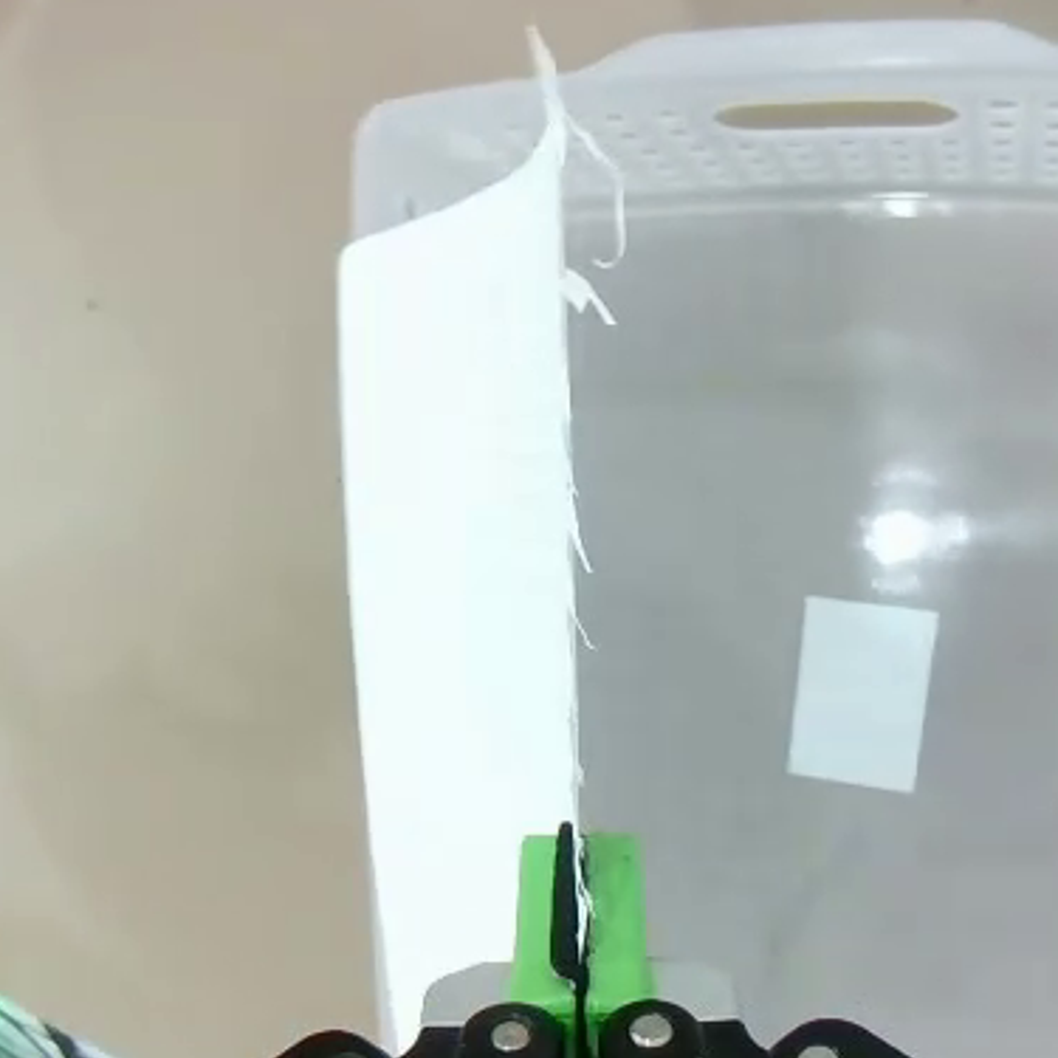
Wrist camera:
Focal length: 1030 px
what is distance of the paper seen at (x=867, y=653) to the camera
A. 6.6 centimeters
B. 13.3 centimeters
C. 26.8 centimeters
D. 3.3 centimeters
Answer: C
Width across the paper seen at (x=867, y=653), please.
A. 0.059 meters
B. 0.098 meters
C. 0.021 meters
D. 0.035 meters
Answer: D
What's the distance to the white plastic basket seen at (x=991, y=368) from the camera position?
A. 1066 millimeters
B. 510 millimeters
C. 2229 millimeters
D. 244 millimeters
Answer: D
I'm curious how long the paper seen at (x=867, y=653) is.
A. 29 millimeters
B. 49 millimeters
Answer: B
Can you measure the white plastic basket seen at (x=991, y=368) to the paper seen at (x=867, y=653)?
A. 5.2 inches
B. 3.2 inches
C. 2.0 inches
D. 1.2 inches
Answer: B
